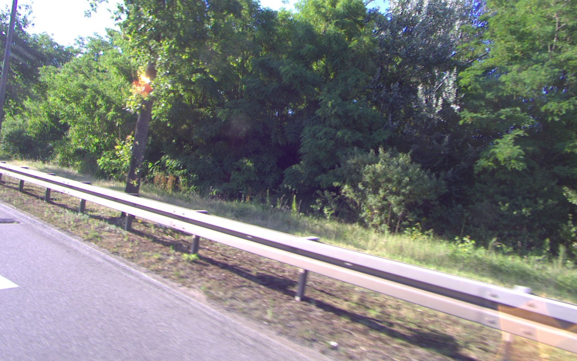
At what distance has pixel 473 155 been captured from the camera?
38.0 feet

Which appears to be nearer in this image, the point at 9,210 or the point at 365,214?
the point at 9,210

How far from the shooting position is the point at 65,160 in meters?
22.4

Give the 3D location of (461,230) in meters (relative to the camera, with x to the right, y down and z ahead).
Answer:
(5.96, 1.66, 12.31)

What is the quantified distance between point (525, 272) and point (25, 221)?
392 inches

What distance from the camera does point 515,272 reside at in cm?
684

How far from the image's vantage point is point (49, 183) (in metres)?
8.06

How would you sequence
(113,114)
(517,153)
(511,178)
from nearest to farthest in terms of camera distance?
(517,153) → (511,178) → (113,114)

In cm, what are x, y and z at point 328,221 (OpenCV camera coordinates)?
(133, 130, 1180)

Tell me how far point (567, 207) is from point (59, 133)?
2945cm

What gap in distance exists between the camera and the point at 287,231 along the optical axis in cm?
904

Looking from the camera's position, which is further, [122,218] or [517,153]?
[517,153]

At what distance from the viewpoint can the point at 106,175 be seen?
1829cm

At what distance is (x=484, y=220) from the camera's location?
37.4 ft

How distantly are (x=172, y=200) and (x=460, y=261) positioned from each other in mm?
9565

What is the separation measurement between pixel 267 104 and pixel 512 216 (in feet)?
30.5

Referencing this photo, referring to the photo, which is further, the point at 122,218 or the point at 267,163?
the point at 267,163

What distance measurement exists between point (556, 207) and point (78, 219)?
47.8 ft

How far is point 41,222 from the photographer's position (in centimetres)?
667

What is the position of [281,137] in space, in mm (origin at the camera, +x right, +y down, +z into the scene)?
(-331, -1828, 15455)

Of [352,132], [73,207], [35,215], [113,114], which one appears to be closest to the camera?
[35,215]

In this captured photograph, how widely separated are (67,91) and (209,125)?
35.7ft

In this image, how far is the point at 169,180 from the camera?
15.5 meters
